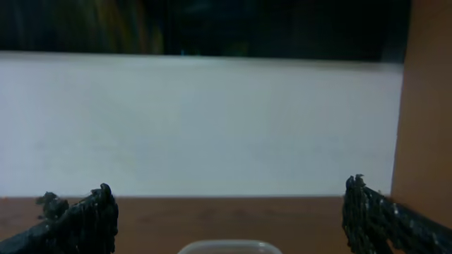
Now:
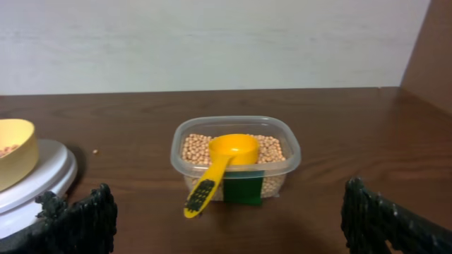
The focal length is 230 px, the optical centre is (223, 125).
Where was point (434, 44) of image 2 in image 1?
[410, 161]
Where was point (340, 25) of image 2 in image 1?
[326, 142]
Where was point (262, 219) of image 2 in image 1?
out of view
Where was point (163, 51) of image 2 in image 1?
[169, 160]
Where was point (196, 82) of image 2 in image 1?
[197, 189]
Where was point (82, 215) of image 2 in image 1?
on the gripper
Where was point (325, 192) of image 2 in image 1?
out of view
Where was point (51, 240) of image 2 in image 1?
on the gripper
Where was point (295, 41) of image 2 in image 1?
[288, 155]
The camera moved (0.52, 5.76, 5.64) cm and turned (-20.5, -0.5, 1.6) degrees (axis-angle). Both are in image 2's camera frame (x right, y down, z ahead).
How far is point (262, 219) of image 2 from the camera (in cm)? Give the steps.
In image 1: out of view, so can't triangulate
Depth by eye ≈ 27.8 cm
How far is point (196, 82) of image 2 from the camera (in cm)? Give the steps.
In image 1: (197, 189)
Lens distortion: small
With the camera's turn undone = (197, 189) rotated by (20.5, 0.5, -1.6) degrees = (200, 106)
Shift in y = 106 − 82 = 24 px
Pixels from centre = 106 − 125 = -19 px
Depth = (focal length × move down − pixels from centre × move ahead) ÷ shift = (230 × 5.76 − (-19) × 5.64) ÷ 24 = (1324.8 − (-107.16)) ÷ 24 = 1431.96 ÷ 24 = 59.7 cm
